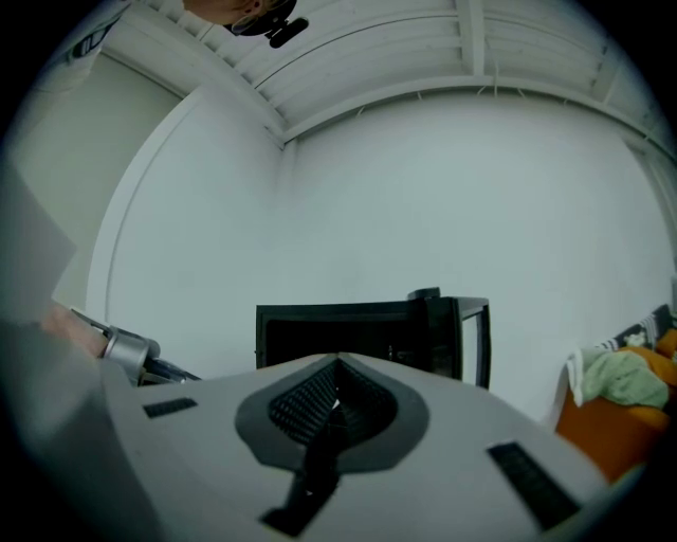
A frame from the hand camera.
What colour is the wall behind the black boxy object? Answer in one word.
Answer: White
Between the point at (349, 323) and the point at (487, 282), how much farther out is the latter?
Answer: 317mm
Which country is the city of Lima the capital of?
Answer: Peru
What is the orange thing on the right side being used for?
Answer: Holding fabric items
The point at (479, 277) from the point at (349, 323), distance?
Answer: 748mm
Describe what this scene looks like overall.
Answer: A wide, round fisheye view shows a room with plain white walls and a white beamed ceiling. A black boxy object stands in the middle beyond the gripper, and an orange container with cloth on it is at the right. Part of a person's head shows at the top, and a hand is near a metallic device at the left.
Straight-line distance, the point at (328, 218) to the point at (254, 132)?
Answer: 1100mm
